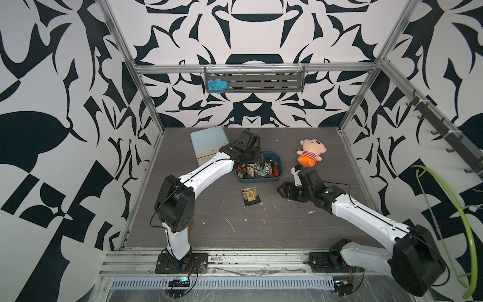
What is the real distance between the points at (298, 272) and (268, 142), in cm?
71.2
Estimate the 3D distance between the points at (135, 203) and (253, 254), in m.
0.633
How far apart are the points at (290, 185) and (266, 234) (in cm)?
25.7
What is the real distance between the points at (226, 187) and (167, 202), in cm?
47.1
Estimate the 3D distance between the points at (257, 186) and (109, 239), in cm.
68.0
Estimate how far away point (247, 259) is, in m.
0.773
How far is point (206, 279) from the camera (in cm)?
72.0
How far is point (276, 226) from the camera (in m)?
0.840
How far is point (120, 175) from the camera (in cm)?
87.3
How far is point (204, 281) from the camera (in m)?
0.719
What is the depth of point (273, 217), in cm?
87.4
